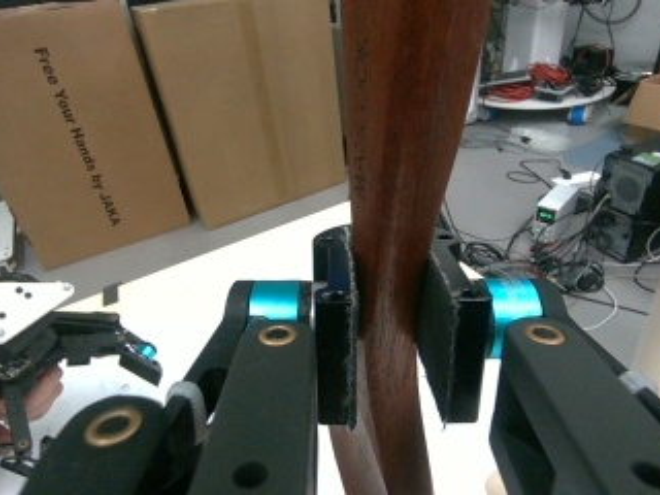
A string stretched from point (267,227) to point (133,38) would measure 0.90 m.
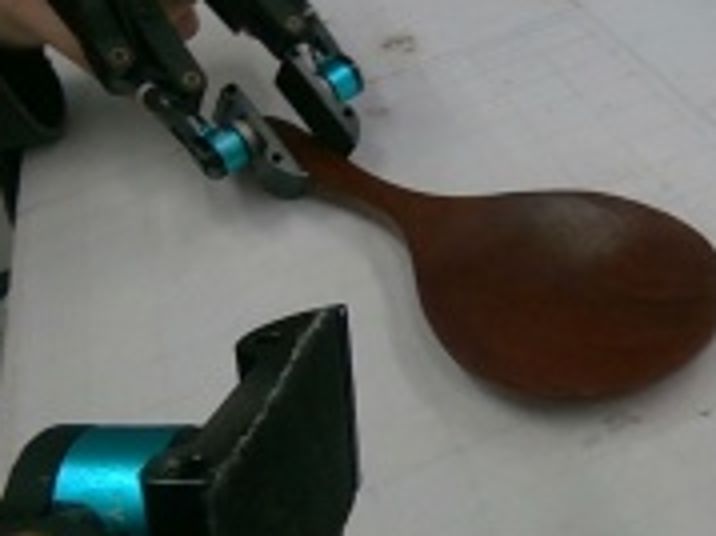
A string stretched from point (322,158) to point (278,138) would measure 0.02 m.
